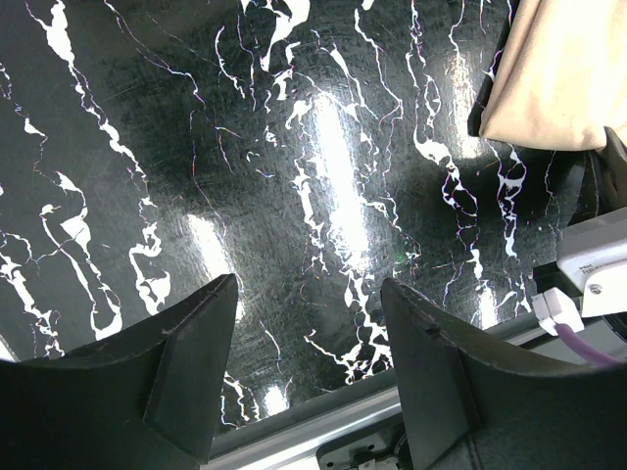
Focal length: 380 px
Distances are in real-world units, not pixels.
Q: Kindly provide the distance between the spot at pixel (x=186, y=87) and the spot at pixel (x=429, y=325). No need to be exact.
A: Somewhere around 20 centimeters.
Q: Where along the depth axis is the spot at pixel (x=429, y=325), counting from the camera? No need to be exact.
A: The depth is 10 centimeters.
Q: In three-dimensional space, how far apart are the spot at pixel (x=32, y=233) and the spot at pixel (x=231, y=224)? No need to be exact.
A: I get 12 centimeters.
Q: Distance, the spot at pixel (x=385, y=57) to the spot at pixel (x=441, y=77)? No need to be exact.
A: I get 4 centimeters.
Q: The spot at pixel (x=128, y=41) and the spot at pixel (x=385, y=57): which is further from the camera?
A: My answer is the spot at pixel (x=385, y=57).
